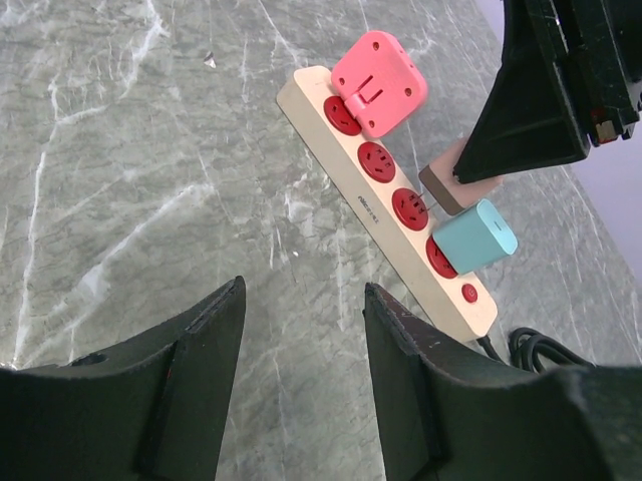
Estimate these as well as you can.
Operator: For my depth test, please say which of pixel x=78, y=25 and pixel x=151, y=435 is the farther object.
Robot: pixel x=78, y=25
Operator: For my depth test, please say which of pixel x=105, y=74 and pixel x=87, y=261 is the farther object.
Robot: pixel x=105, y=74
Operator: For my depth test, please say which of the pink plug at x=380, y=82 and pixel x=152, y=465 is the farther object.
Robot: pink plug at x=380, y=82
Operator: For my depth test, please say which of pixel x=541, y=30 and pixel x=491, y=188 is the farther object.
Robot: pixel x=491, y=188
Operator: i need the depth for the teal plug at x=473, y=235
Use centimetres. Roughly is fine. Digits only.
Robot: 28
